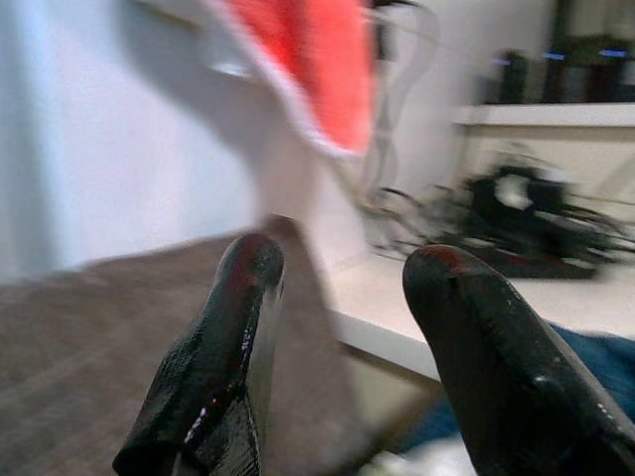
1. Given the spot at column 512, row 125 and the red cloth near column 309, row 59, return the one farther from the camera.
spot at column 512, row 125
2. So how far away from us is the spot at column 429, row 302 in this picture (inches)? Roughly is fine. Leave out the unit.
3
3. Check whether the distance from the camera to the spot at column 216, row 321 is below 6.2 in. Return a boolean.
True
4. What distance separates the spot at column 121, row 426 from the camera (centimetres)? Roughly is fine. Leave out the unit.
24
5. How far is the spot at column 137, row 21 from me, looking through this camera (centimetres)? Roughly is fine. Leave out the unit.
27
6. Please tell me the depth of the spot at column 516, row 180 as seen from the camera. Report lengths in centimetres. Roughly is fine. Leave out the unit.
60
